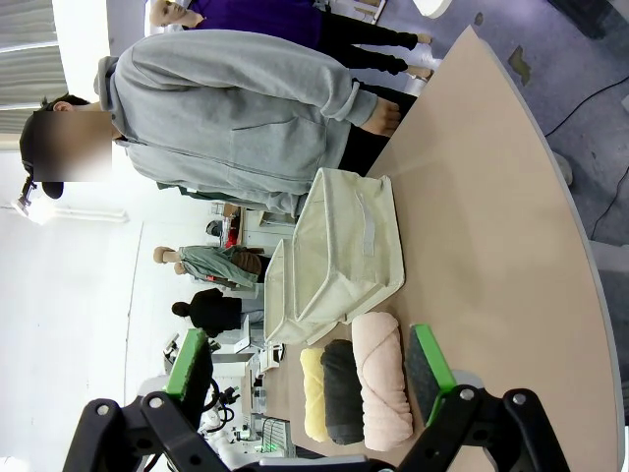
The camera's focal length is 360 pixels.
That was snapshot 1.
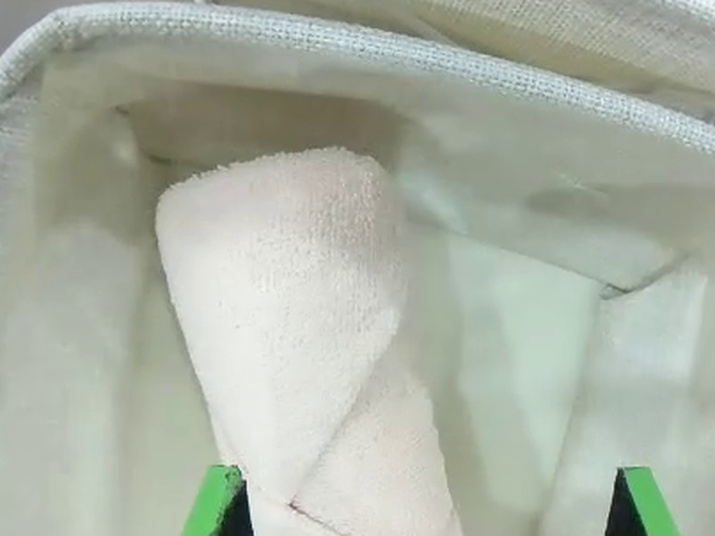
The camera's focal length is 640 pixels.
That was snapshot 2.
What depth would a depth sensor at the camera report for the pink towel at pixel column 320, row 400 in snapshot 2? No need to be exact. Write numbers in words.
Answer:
eighteen centimetres
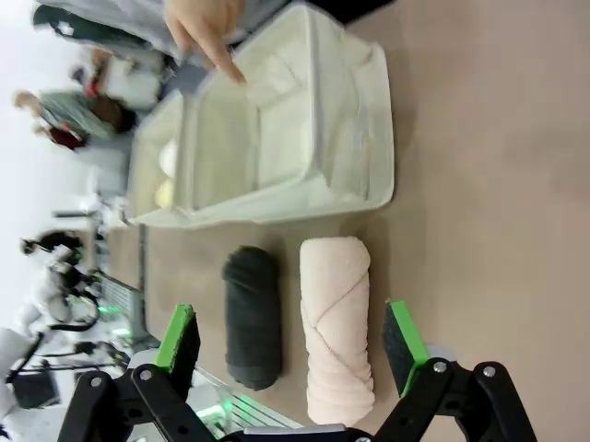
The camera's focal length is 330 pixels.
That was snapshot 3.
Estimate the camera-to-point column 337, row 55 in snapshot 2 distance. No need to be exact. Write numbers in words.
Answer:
thirteen centimetres
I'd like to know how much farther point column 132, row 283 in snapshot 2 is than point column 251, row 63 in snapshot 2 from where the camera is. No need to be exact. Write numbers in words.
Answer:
eight centimetres
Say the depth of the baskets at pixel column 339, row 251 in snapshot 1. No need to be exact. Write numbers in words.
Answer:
fifty-four centimetres
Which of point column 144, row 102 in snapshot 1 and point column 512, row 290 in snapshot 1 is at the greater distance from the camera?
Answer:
point column 144, row 102 in snapshot 1
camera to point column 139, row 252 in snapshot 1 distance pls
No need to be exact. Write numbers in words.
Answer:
four hundred sixty-one centimetres
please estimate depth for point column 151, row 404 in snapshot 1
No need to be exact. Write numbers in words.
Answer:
nine centimetres
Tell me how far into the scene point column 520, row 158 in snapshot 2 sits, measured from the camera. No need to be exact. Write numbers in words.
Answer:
eighteen centimetres
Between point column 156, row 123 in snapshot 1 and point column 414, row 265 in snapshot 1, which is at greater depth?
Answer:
point column 156, row 123 in snapshot 1
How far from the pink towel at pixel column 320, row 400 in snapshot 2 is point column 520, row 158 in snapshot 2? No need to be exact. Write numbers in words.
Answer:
nine centimetres
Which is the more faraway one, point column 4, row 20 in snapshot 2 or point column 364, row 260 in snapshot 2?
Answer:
point column 4, row 20 in snapshot 2
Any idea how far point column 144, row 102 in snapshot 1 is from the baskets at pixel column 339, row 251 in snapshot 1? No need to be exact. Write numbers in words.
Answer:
forty-eight centimetres
